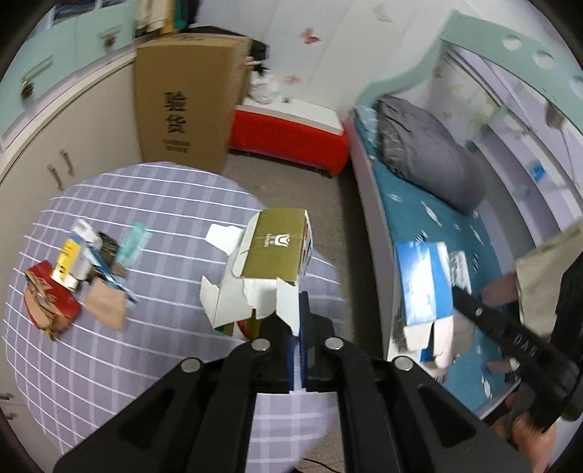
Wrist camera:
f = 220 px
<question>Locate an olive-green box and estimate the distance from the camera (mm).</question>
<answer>(278, 243), 115 mm</answer>
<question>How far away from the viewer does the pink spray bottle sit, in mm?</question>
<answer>can't see any pink spray bottle</answer>
